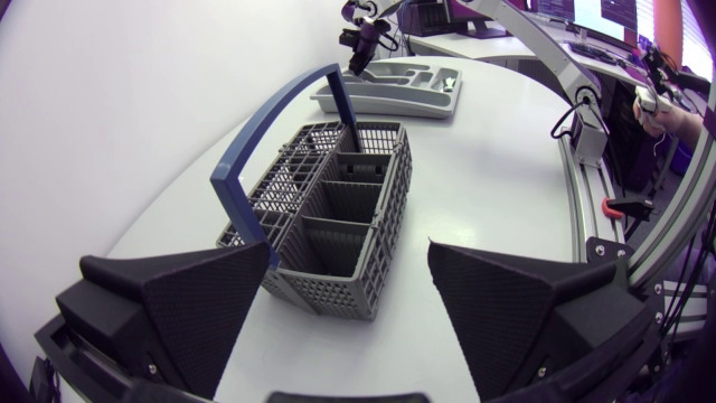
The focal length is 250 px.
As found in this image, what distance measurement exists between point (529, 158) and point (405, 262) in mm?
305

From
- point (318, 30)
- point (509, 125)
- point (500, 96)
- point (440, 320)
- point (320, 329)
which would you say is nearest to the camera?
point (440, 320)

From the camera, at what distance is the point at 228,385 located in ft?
0.674

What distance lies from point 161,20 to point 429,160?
768 mm

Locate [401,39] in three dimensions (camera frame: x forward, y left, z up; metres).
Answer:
(1.351, -0.326, 0.874)

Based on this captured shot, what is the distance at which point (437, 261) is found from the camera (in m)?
0.098

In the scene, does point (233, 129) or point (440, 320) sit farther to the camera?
point (233, 129)

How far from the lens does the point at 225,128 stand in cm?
74.2

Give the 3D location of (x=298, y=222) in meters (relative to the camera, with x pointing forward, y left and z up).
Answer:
(0.233, 0.046, -0.037)

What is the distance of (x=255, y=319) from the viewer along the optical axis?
274 millimetres

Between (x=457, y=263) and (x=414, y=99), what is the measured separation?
56.1 cm

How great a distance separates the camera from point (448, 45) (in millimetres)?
1010

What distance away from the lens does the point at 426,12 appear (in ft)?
3.637

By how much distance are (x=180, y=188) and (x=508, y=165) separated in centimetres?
73.5

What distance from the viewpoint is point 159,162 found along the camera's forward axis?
56.6 cm

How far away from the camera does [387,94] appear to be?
60.5 centimetres

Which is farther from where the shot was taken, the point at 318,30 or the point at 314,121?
the point at 318,30

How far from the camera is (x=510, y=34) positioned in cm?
107.3

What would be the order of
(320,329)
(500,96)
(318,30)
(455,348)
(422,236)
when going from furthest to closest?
1. (318,30)
2. (500,96)
3. (422,236)
4. (320,329)
5. (455,348)

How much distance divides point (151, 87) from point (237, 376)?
68.6cm

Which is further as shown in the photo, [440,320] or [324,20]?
[324,20]

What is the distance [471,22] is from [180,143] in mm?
1794

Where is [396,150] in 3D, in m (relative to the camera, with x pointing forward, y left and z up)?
(0.272, -0.054, 0.035)
